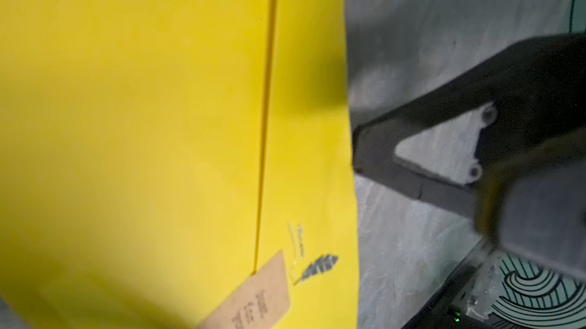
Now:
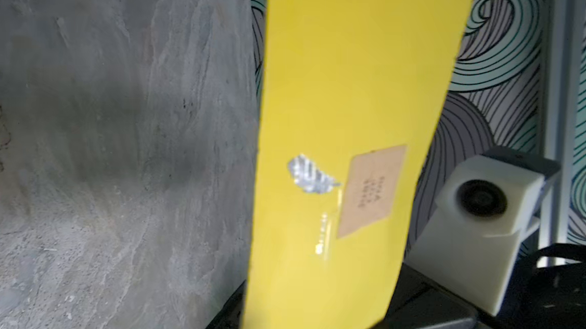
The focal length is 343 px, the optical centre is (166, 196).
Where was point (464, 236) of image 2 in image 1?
moved
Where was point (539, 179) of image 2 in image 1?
moved
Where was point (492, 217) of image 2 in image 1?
moved
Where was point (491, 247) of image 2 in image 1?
moved
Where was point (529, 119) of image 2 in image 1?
out of view
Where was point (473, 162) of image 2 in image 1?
moved
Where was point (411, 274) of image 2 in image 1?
moved
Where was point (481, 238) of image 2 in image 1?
moved
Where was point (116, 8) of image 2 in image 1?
out of view
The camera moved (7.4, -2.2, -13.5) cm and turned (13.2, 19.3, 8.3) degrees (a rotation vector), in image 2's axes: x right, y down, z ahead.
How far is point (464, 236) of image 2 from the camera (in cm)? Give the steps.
Match in image 1: it moved, so can't triangulate
Estimated depth ≈ 19.0 cm
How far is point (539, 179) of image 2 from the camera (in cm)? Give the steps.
Match in image 1: it moved, so can't triangulate
Estimated depth ≈ 16.8 cm
